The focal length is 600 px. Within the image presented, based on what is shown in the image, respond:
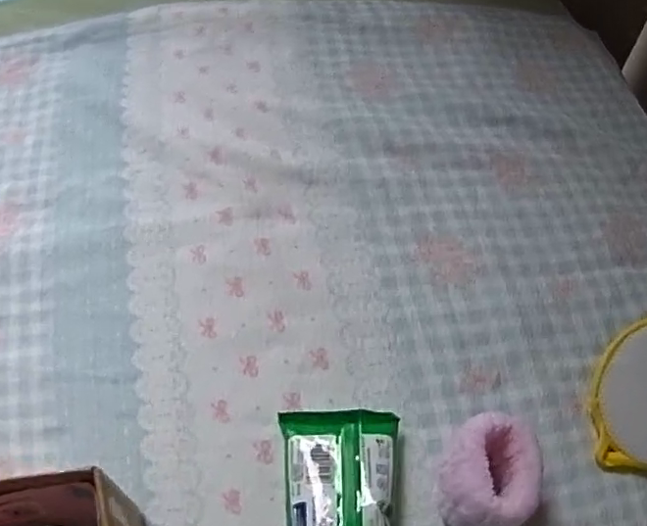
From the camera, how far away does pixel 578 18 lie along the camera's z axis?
79.8 centimetres

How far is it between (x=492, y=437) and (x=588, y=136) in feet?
1.14

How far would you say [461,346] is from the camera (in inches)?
16.48

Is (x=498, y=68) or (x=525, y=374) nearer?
(x=525, y=374)

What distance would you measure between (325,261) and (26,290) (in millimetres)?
231

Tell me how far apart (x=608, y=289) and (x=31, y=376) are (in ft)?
1.46

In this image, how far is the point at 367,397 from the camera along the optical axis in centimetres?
39.6

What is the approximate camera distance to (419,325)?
426mm

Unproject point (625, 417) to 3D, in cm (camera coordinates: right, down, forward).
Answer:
(21.1, 10.2, 37.2)

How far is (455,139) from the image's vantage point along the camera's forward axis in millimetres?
525

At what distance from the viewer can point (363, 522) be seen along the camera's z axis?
1.051 feet

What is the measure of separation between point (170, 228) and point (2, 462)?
0.705 ft

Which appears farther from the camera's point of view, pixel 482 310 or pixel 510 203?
pixel 510 203

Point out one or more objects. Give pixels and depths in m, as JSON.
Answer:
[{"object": "green wipes pack", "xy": [342, 500], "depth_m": 0.331}, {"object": "fluffy pink scrunchie", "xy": [489, 485], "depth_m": 0.318}]

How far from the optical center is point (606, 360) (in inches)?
15.23

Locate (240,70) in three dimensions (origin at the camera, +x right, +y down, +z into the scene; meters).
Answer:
(-0.080, -0.188, 0.562)

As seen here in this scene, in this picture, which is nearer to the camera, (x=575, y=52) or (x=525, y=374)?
(x=525, y=374)

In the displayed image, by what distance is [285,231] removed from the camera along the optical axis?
1.526 ft
